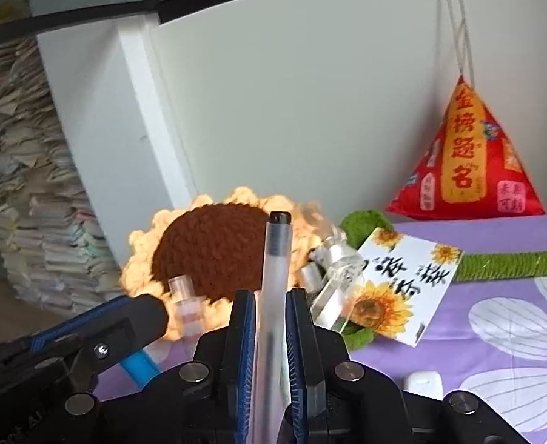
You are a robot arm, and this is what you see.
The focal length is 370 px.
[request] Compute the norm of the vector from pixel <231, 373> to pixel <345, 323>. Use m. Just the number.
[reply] 0.20
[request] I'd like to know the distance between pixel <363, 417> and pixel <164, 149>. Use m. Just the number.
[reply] 0.66
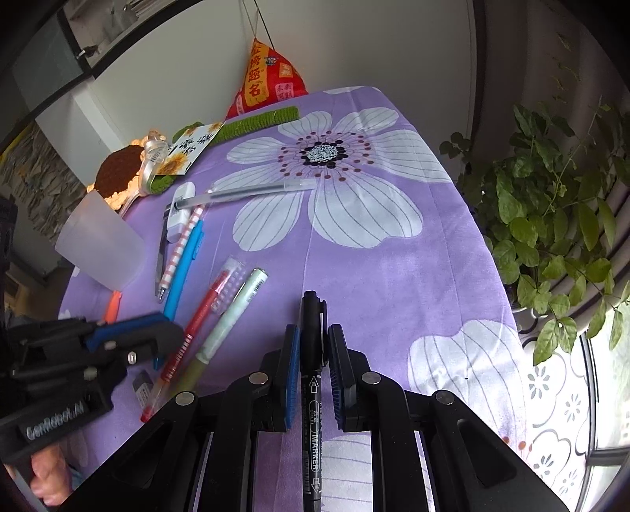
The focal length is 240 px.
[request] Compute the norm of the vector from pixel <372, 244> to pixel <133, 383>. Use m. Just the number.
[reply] 0.22
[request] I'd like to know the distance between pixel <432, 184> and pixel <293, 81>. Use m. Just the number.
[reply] 0.36
